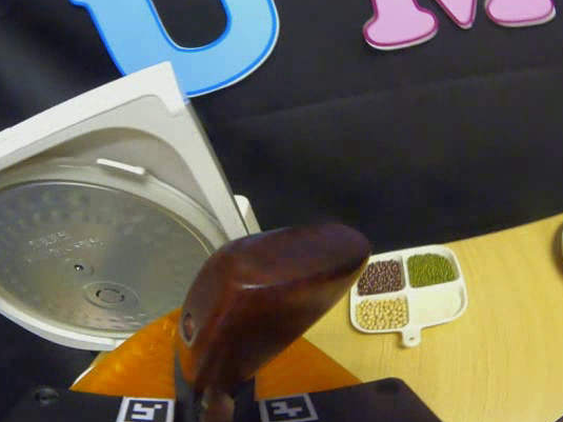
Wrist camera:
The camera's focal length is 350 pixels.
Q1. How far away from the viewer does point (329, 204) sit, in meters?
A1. 0.599 m

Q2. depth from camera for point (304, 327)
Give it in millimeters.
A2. 75 mm

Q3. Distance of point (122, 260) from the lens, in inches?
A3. 7.9 in

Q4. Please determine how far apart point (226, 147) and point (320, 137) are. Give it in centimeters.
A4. 15.3 cm

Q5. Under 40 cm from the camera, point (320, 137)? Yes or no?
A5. no

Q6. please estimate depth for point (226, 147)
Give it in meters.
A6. 0.533 m

